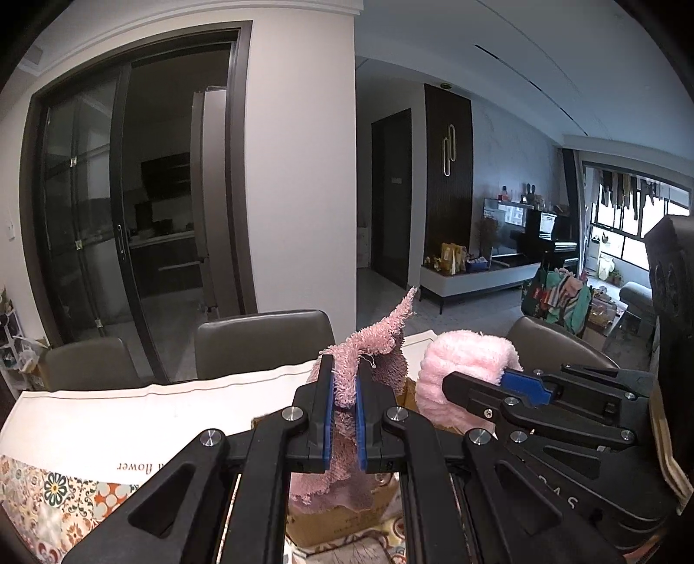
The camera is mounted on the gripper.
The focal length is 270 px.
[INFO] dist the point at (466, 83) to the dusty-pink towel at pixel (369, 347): 3.03 metres
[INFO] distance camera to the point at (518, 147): 2.59 metres
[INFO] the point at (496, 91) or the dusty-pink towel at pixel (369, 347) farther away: the point at (496, 91)
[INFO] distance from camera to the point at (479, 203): 2.65 metres
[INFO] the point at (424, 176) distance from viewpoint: 2.35 metres
